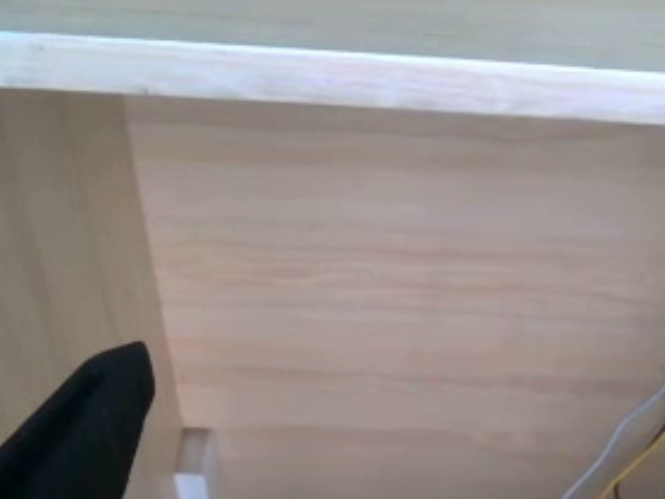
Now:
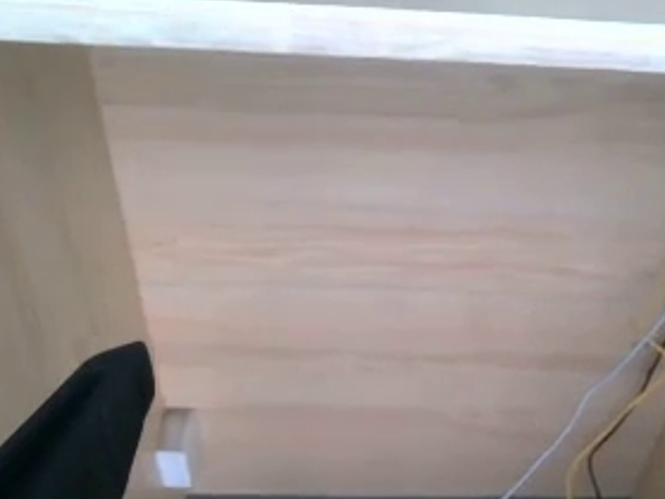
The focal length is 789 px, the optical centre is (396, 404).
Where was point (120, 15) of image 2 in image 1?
[206, 65]
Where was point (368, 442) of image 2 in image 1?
[391, 465]
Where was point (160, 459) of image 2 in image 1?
[178, 481]
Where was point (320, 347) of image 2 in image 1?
[346, 369]
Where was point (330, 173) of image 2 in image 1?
[364, 194]
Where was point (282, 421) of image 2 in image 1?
[304, 443]
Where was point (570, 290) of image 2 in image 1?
[605, 314]
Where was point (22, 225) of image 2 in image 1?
[54, 254]
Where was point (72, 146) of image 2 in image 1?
[102, 168]
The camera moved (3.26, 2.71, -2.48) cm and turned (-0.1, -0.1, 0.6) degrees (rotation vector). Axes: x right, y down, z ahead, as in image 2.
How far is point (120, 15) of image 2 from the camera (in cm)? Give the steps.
Match in image 1: (206, 65)
Lens distortion: small
With the camera's turn undone = (206, 65) rotated by (0.1, 0.1, -0.6) degrees = (204, 66)
Disparity in x = 204 - 120 = 84 px
Pixels from centre = 204 - 396 = -192 px
Depth = (focal length * move right - pixels from centre * move ahead) / disparity = (789 * 3.26 - (-192) * (-2.48)) / 84 = (2572.14 - 476.16) / 84 = 2095.98 / 84 = 25.0 cm
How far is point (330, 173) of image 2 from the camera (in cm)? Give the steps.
Match in image 1: (364, 194)
Lens distortion: small
With the camera's turn undone = (364, 194) rotated by (0.1, 0.1, -0.6) degrees = (363, 193)
Disparity in x = 363 - 330 = 33 px
Pixels from centre = 363 - 396 = -33 px
Depth = (focal length * move right - pixels from centre * move ahead) / disparity = (789 * 3.26 - (-33) * (-2.48)) / 33 = (2572.14 - 81.84) / 33 = 2490.3 / 33 = 75.5 cm
